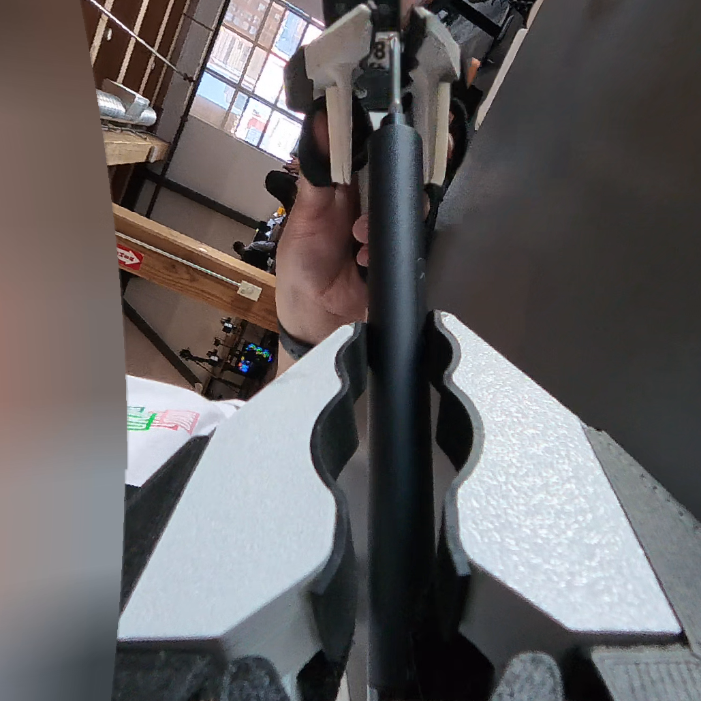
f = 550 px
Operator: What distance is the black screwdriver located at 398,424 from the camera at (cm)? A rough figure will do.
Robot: About 14 cm
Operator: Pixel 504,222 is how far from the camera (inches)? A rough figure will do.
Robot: About 9 in
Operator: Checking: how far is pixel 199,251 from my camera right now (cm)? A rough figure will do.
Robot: About 328 cm
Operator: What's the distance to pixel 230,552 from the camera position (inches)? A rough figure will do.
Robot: About 3 in
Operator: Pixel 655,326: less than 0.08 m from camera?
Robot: No
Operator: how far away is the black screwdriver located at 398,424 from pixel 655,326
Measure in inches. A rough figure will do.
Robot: About 3 in
